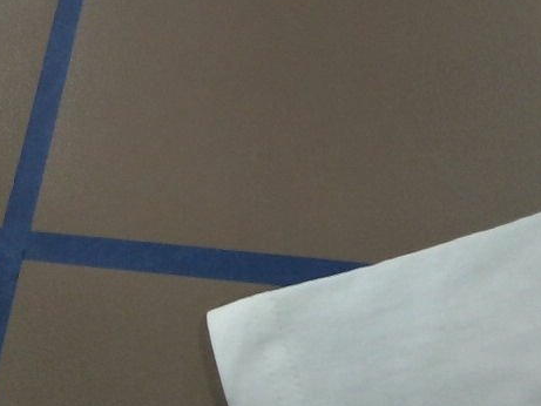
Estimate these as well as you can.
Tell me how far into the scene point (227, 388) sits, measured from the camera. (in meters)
0.162 m.
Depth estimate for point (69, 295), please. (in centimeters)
17.3 cm.
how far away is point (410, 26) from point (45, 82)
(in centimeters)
13.5 cm.
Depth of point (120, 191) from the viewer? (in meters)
0.183 m.
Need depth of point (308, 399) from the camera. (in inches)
6.4 in.
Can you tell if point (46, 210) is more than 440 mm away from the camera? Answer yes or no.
No.
